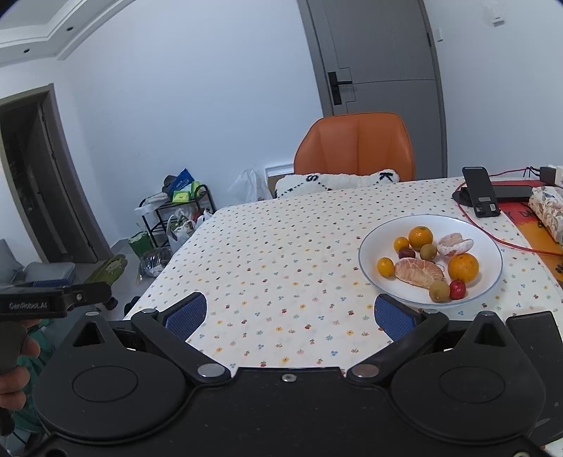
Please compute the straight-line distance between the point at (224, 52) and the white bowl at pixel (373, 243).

The Euclidean distance from the point at (224, 52) to the white bowl at pixel (373, 243) measures 1.8 metres.

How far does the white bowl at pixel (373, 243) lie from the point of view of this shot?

The distance from the camera to the white bowl at pixel (373, 243) is 0.4 metres.

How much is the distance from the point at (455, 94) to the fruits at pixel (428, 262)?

Between the point at (455, 94) and the fruits at pixel (428, 262), the distance is 1.6 metres.

